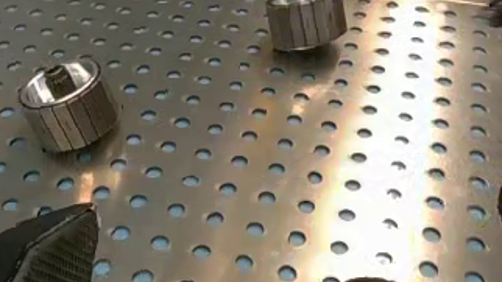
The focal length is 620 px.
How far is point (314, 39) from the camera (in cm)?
28.3
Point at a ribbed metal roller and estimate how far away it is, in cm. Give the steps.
Position in the image: (307, 19)
Endpoints: (268, 23), (343, 11)
Size in pixels = sqrt((343 - 268)^2 + (23 - 11)^2) = 76 px
Physical size: about 3.6 cm
Depth = focal length * physical size / size in pixels = 620 * 3.6 / 76 = 29.4 cm
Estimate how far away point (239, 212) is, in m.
0.225
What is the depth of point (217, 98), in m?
0.272
